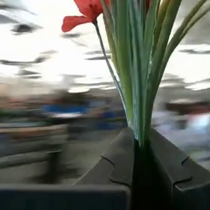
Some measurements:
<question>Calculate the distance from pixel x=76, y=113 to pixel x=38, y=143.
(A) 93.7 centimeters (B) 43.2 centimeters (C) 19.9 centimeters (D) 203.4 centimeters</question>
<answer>A</answer>
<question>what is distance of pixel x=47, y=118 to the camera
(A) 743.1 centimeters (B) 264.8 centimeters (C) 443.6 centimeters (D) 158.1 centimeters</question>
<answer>C</answer>
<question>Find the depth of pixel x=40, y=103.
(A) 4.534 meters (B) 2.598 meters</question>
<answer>A</answer>
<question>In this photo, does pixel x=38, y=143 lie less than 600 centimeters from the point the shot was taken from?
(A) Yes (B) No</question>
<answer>A</answer>
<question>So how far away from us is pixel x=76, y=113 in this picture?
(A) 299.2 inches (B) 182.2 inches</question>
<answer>B</answer>
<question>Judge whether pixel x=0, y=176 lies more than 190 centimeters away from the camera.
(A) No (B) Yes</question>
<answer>B</answer>
